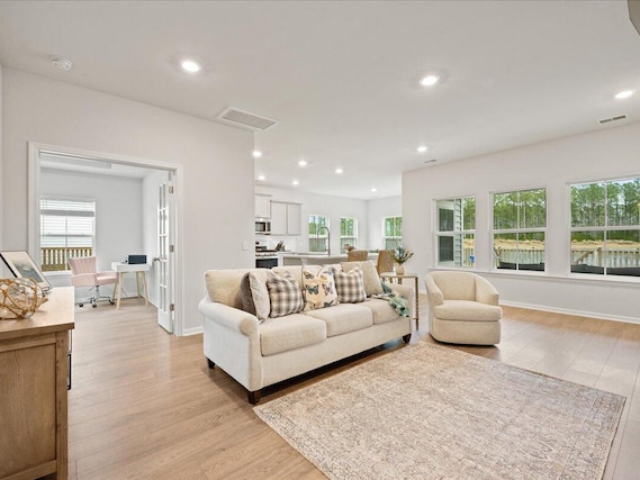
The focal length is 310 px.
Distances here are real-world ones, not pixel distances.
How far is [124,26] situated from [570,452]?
4.00 m

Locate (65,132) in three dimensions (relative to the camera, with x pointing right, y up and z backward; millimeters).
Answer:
(-2533, 1077, -3079)

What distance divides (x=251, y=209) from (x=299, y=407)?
9.41ft

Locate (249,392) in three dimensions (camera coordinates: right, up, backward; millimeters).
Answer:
(-509, -1101, -2206)

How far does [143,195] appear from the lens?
682 centimetres

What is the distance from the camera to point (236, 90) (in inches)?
127

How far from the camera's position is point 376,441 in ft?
5.81

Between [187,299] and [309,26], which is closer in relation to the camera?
[309,26]

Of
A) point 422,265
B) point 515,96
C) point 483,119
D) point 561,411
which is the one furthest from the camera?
point 422,265

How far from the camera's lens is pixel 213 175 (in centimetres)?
405

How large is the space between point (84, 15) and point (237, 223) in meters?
2.55

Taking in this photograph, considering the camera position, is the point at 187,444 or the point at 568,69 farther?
the point at 568,69

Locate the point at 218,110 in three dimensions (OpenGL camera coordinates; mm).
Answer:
(-1221, 1563, -3706)

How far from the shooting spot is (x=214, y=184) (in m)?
4.06

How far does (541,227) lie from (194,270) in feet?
17.9

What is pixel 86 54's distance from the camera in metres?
2.61

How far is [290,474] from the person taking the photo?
1547 mm

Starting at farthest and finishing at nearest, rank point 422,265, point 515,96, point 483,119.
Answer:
1. point 422,265
2. point 483,119
3. point 515,96

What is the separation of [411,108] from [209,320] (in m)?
3.23

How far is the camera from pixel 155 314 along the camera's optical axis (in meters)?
5.06

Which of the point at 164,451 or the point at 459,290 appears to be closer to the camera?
the point at 164,451

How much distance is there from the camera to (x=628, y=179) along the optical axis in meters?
4.28

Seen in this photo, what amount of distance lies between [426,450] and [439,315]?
1927 mm
